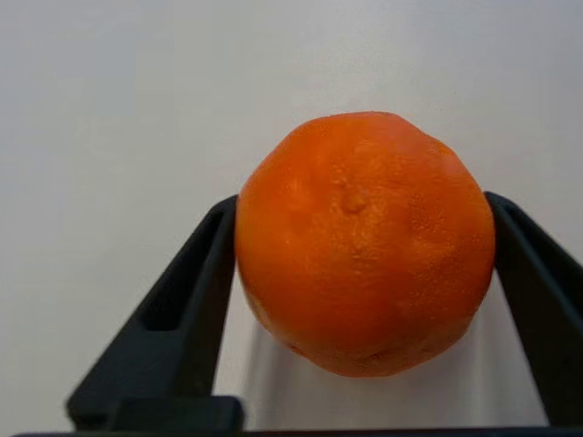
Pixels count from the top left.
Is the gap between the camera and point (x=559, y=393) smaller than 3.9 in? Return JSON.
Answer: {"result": true}
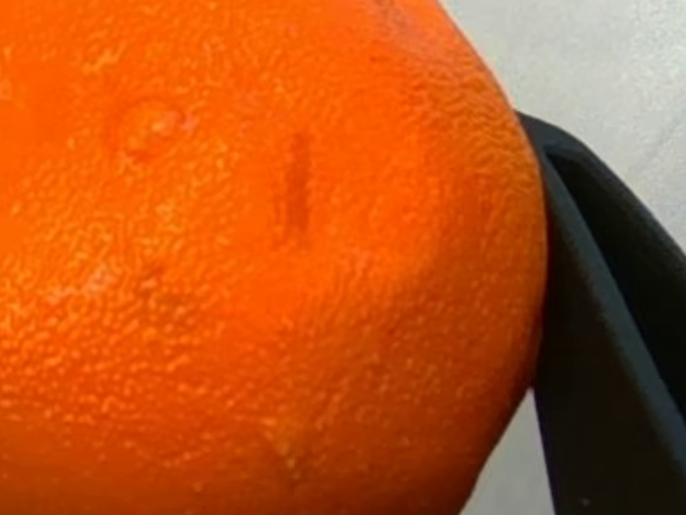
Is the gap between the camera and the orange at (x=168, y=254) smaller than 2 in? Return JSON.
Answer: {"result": false}
